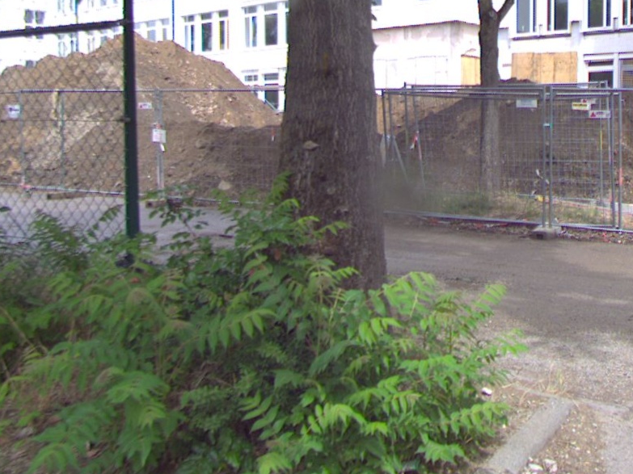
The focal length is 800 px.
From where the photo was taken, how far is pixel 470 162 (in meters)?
15.6

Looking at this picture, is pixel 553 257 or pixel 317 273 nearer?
pixel 317 273

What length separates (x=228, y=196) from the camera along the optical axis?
3.73 m

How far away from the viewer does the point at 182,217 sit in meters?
3.80

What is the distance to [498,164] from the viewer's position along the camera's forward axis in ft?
41.1

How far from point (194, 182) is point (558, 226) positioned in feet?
26.3

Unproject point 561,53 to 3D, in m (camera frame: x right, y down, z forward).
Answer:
(11.23, -8.07, 35.30)

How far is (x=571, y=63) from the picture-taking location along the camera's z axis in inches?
1374

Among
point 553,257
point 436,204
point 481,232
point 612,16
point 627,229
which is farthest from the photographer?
point 612,16

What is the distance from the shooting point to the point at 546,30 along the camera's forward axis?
1408 inches

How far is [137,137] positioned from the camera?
4.16 m

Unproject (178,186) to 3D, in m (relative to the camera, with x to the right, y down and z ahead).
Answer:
(-0.63, -0.23, 3.77)

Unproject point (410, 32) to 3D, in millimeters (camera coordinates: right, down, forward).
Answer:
(4445, -9358, 37261)

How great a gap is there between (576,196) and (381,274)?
5011 mm

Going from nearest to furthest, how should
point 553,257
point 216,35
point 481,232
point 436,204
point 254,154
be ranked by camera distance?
point 553,257, point 481,232, point 436,204, point 254,154, point 216,35

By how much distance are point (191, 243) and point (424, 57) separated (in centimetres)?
3447

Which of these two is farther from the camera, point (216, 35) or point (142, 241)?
point (216, 35)

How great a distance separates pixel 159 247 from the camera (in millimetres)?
3836

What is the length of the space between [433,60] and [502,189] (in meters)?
24.8

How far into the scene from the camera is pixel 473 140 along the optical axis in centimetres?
1312

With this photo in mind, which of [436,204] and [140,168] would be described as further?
[436,204]

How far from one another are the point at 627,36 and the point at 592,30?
1.78m

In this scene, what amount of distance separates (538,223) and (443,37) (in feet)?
87.1
